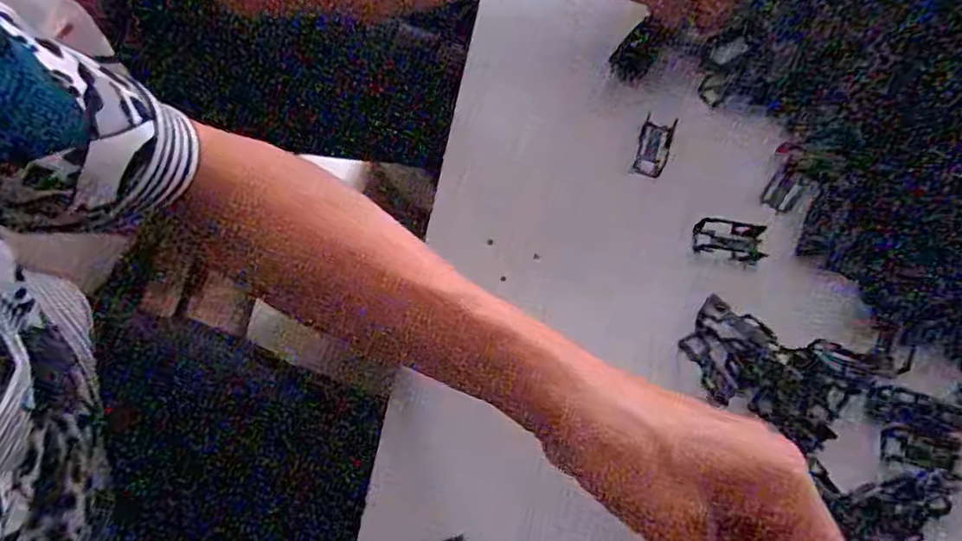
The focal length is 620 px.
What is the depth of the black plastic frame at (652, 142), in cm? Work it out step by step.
Edge pixels: (650, 114), (634, 173)
True size ≈ 3.9 cm
Size in the image = √((650 − 634)² + (173 − 114)²) = 61 px
Distance from the camera = focal length × true size / size in the image = 620 × 3.9 / 61 = 39.6 cm
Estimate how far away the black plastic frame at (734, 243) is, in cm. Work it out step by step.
Edge pixels: (691, 241), (768, 254)
True size ≈ 4.6 cm
Size in the image = √((768 − 691)² + (254 − 241)²) = 78 px
Distance from the camera = focal length × true size / size in the image = 620 × 4.6 / 78 = 36.6 cm
